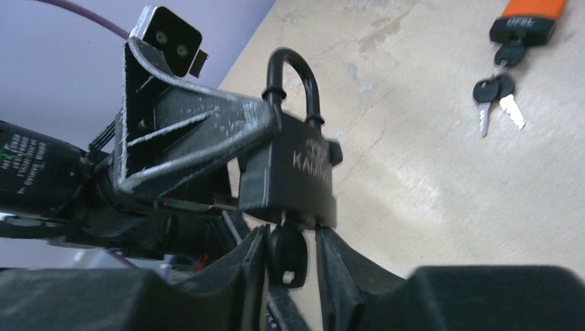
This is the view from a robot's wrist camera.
Input: If a sonar at the camera pinged, whose echo would come back last, the black-headed key near (486, 89) or the padlock near (287, 167)? Return JSON.
Output: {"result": "the black-headed key"}
Input: To close the sideways distance to the black-headed key near (486, 89), should the arm shift left or right as seen by the wrist camera? Return JSON.
Output: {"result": "right"}
Input: With x growing to the right, is centre_x minus the black-headed key near (486, 89)'s x less than zero? Return JSON.
Output: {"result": "yes"}
Input: Moving straight from the camera at a steady speed, which of the padlock near (287, 167) or the black-headed key near (486, 89) would be reached sooner? Return JSON.
Output: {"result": "the padlock"}
